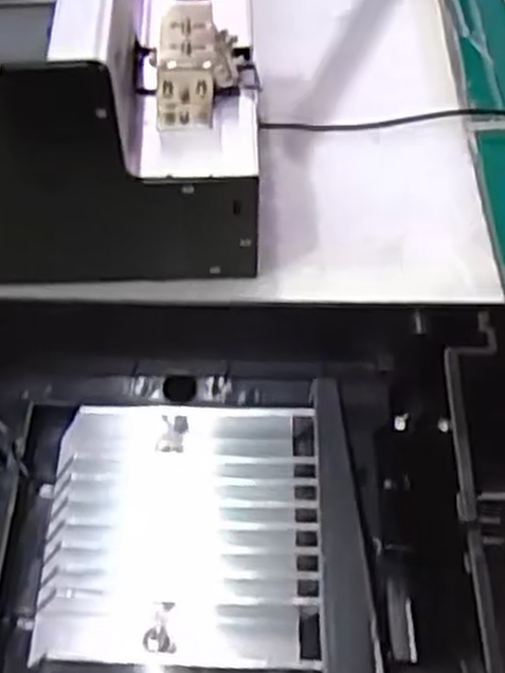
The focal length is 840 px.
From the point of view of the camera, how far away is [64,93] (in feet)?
0.990

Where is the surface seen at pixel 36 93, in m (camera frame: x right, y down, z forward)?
(-0.081, -0.091, 0.302)

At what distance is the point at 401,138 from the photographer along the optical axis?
454 mm

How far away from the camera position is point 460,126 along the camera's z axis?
45.3cm

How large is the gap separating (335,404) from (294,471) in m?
0.021

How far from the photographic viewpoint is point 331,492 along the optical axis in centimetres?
22.4

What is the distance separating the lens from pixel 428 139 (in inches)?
17.78

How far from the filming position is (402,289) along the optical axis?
1.342 feet

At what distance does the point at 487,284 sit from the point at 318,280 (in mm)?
79

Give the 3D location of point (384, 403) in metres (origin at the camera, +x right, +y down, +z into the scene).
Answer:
(0.041, 0.020, 0.271)

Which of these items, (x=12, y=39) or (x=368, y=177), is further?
(x=368, y=177)

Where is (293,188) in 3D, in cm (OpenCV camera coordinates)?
(2.2, -7.8, 44.0)

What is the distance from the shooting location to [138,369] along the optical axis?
0.275 m

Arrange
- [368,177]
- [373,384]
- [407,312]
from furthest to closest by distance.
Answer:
1. [368,177]
2. [373,384]
3. [407,312]

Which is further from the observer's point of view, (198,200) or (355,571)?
(198,200)

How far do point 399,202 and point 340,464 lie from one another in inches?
9.26

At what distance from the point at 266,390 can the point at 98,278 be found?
6.29 inches

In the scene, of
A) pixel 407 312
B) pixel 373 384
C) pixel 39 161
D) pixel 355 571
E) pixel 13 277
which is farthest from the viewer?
pixel 13 277

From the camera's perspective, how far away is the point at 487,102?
483 mm

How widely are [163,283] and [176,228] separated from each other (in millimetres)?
42

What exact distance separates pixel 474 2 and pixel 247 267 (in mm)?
253

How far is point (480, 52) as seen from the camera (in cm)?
50.1

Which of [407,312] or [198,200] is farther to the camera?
[198,200]
